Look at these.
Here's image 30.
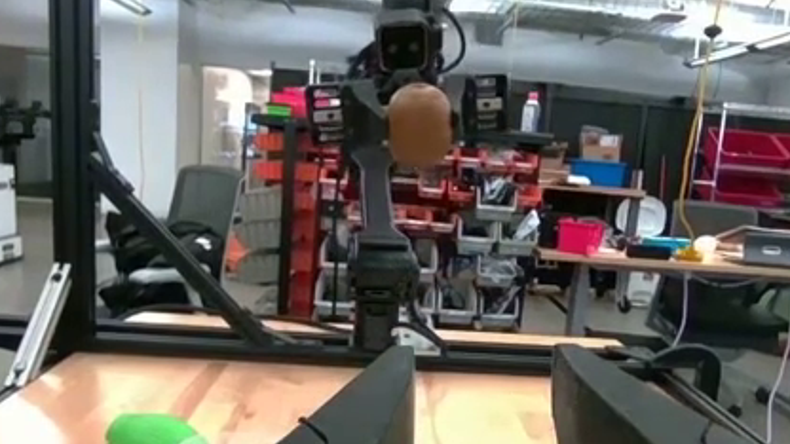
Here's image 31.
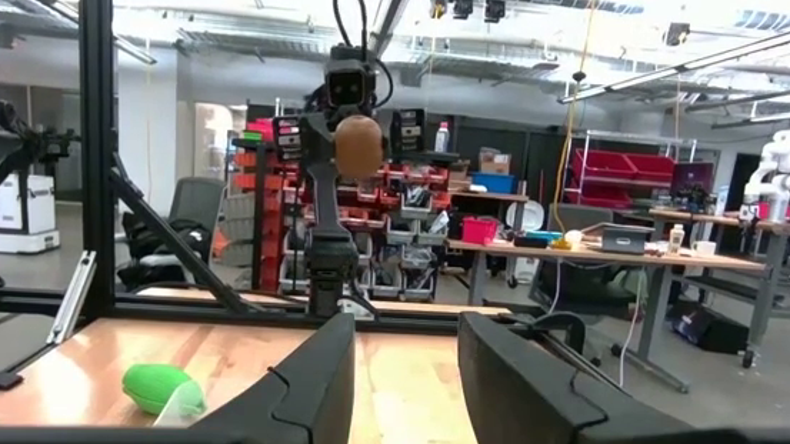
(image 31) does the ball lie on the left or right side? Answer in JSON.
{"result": "left"}

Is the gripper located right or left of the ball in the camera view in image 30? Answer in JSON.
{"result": "right"}

